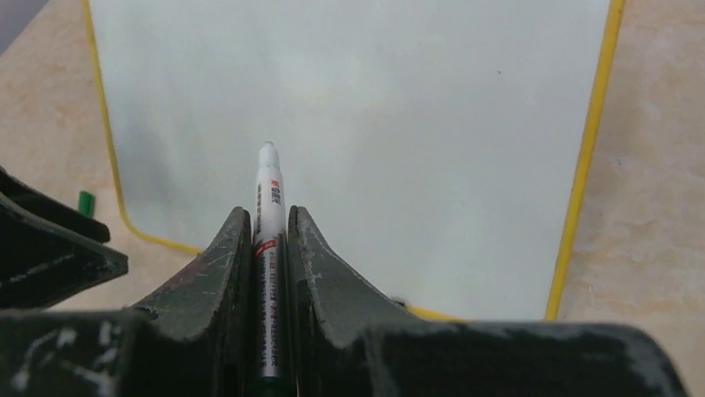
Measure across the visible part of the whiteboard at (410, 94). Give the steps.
True size ~ 33.8 cm
Endpoints: (103, 94), (590, 94)
Apparent size = 590 - 103 = 487 px
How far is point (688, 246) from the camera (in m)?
0.339
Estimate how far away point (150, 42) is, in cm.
36.7
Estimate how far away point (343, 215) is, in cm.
34.5
